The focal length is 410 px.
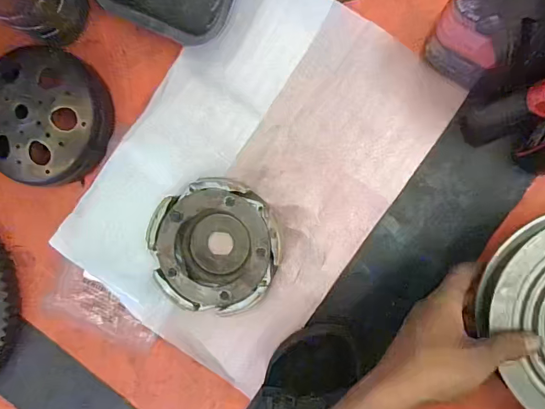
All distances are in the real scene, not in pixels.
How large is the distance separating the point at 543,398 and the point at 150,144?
42.8 centimetres

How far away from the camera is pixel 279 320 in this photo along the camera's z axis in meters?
0.447

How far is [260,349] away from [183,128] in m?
0.260

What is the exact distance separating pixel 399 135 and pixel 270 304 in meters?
0.225

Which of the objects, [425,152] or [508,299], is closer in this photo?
[508,299]

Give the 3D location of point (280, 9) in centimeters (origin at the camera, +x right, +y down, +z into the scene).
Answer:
(0.8, -20.4, 42.5)

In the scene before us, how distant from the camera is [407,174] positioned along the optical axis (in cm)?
42.0

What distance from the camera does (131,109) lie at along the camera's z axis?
0.479m

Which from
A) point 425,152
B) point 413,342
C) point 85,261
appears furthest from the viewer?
point 85,261

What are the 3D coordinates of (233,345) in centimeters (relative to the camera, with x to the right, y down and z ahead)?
(-4.3, 15.7, 45.2)

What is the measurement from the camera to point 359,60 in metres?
0.424

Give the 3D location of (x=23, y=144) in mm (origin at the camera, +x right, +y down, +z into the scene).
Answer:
(-274, -65, 436)

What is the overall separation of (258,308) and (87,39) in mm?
357

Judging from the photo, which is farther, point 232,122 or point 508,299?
point 232,122

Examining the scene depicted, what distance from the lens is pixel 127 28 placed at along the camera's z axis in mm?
462

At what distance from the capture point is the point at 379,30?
41.6 centimetres

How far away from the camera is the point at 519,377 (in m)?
0.328

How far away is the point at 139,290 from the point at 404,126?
1.092 feet

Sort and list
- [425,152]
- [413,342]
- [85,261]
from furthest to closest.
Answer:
[85,261]
[425,152]
[413,342]

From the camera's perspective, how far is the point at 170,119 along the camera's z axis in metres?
0.448

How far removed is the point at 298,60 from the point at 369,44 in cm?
7.4

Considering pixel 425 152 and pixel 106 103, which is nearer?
pixel 425 152

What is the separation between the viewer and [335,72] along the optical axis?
16.98 inches
